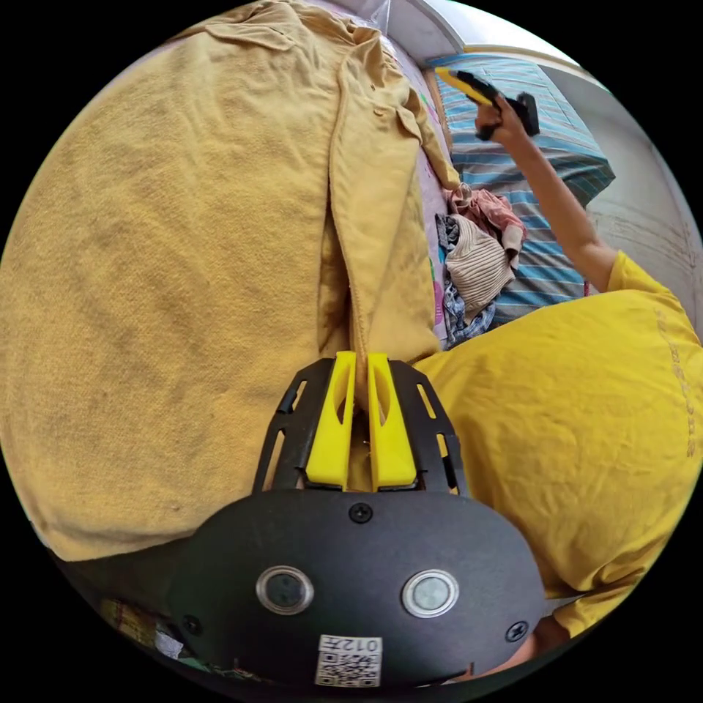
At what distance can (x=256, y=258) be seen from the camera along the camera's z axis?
116mm

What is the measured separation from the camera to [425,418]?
0.263ft

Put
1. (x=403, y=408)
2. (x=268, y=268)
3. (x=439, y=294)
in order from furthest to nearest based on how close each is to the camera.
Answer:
(x=439, y=294) → (x=268, y=268) → (x=403, y=408)

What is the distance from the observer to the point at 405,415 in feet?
0.269

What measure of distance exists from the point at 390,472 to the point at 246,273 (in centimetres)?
13.2

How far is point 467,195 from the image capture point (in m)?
0.555

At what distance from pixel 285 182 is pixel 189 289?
107mm

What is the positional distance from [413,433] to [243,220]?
15.2cm

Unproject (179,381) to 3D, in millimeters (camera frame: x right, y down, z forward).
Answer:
(-94, 13, 86)

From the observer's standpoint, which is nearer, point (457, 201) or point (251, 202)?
point (251, 202)

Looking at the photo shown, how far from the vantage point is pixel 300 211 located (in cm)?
13.4

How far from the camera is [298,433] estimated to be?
7.4 centimetres

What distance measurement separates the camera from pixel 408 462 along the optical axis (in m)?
0.065

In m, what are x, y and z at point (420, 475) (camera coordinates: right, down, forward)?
(0.023, 0.040, 0.061)

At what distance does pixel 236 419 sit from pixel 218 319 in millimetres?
64

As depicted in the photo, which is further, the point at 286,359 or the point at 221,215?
the point at 286,359

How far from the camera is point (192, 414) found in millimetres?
94

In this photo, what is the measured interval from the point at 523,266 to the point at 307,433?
3.806ft

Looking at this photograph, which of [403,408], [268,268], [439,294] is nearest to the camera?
[403,408]

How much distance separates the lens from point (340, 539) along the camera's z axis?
4.0 cm

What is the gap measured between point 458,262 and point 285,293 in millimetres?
573

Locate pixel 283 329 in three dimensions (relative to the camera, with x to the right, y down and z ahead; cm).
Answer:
(-5.1, -2.0, 14.4)

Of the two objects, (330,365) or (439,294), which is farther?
(439,294)
